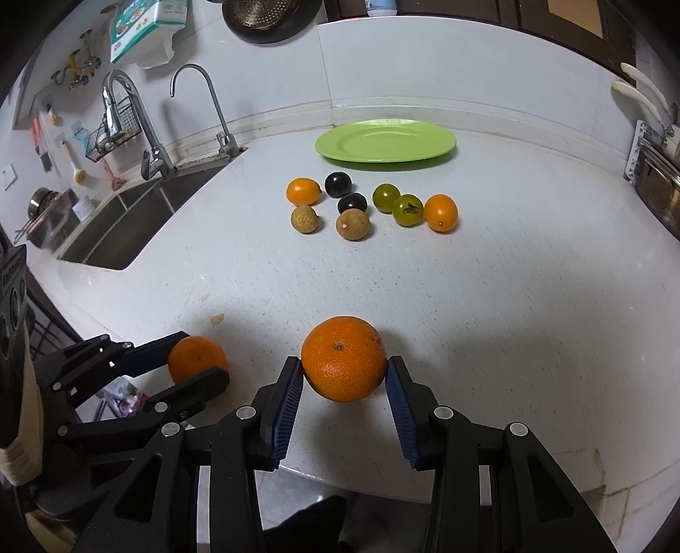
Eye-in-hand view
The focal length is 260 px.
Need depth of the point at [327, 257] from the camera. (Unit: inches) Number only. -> 9
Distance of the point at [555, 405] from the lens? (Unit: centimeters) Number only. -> 11
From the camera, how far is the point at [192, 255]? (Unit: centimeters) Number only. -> 26
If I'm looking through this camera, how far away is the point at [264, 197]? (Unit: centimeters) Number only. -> 31
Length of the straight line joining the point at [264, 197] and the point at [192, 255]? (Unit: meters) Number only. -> 0.12
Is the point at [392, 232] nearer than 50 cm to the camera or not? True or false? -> true
